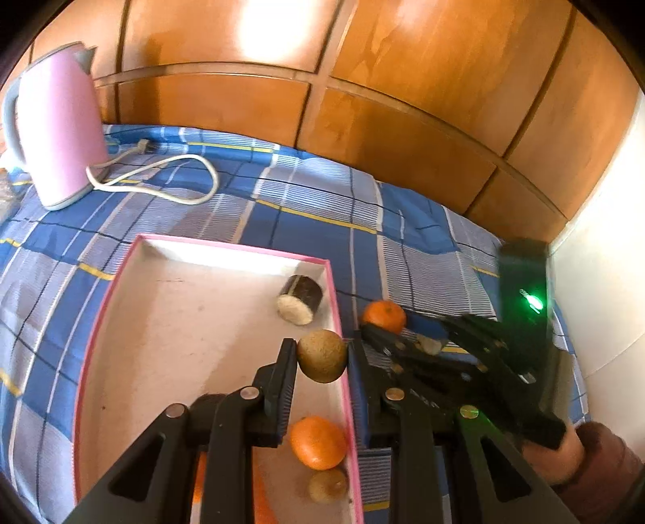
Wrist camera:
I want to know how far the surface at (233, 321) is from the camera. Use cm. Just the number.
19.4
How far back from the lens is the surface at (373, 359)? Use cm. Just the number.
20.9
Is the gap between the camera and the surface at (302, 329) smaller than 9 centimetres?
no
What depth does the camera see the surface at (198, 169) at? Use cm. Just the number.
29.9
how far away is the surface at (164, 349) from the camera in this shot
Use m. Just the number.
0.159
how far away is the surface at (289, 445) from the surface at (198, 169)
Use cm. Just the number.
34.9
